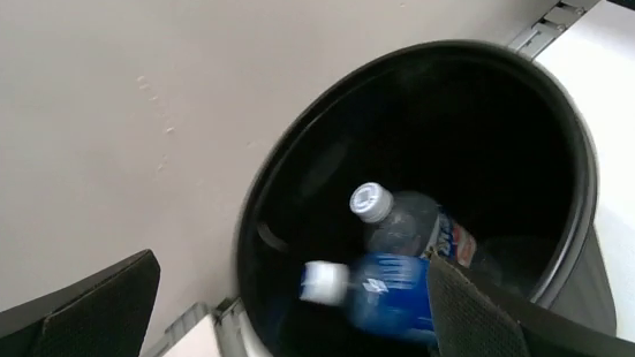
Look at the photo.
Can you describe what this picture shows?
Two plastic bottles with white caps lie inside a round black container, with dark gripper fingers reaching in from the lower corners of the view.
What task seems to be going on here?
The gripper seems to be putting bottles into a black bin or taking them out of it.
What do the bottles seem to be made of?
They seem to be made of clear plastic.
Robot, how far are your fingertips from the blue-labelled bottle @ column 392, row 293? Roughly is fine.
7 inches
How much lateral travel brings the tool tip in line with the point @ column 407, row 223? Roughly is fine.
right 3 inches
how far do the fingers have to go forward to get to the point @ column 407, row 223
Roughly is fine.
6 inches
